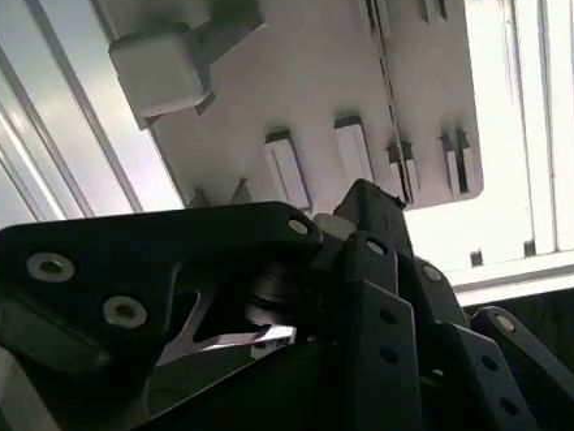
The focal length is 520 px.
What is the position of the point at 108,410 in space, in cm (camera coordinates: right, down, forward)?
(-2.5, 2.8, 7.4)

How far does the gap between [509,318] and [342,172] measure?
0.776 ft

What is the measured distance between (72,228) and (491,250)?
34.7 centimetres

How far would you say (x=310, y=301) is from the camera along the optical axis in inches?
4.49

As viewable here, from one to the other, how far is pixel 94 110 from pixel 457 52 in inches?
9.44

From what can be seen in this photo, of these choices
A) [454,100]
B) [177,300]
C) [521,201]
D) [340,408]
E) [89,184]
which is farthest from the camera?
[89,184]

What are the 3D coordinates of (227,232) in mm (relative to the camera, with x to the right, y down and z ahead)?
(-12, 3, 104)

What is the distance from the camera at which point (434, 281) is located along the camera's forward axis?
124 mm

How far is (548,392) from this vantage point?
99 millimetres

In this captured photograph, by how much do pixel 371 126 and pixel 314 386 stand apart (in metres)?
0.269

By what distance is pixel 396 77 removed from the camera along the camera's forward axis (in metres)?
0.316

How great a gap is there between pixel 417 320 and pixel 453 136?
0.795 ft

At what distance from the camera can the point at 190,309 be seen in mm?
101

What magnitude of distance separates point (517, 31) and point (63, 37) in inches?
11.06

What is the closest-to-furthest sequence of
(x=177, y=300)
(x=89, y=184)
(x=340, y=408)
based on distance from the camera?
(x=340, y=408), (x=177, y=300), (x=89, y=184)

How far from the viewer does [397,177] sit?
32.6 centimetres

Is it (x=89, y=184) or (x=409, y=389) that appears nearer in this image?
(x=409, y=389)

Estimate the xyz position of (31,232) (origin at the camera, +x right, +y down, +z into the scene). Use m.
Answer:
(-0.039, 0.003, 0.083)

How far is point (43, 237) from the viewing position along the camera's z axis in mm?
83

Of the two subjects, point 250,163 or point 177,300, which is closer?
point 177,300

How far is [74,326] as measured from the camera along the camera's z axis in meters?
0.071

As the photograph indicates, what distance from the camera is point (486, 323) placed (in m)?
0.114
